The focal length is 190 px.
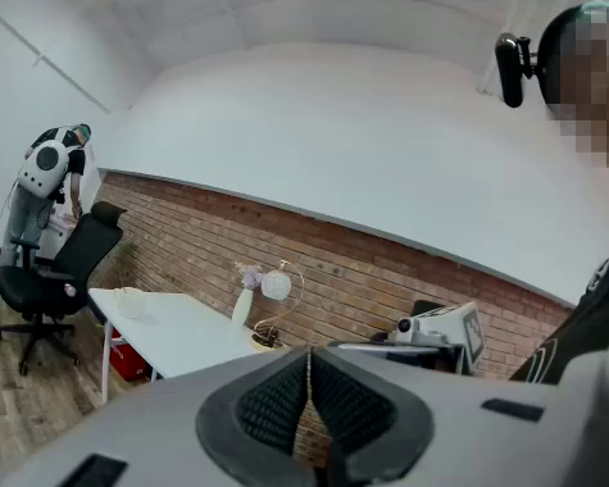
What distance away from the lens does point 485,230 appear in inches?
29.17

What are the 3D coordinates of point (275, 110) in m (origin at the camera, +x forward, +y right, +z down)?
(1.117, -0.194, -0.862)

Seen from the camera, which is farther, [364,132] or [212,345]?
[364,132]

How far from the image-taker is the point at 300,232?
3.554 feet

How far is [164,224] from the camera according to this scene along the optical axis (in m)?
1.320

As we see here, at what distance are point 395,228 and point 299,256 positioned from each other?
1.688ft

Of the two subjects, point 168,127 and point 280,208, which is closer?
point 280,208

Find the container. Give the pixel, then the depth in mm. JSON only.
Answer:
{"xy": [131, 299], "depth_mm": 559}

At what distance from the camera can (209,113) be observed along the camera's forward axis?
131.9 cm

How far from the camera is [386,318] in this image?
0.884 meters

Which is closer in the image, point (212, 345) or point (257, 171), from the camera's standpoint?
point (212, 345)

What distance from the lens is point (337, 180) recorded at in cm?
94.6

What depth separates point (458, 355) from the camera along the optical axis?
14.6 cm

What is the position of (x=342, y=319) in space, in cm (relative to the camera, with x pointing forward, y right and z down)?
(92.4, 19.4, 38.6)

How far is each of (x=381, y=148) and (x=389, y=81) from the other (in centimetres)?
51.4

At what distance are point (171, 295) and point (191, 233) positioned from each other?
1.463 ft

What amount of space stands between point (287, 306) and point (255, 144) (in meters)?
0.978

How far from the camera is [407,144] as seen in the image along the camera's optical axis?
2.878ft
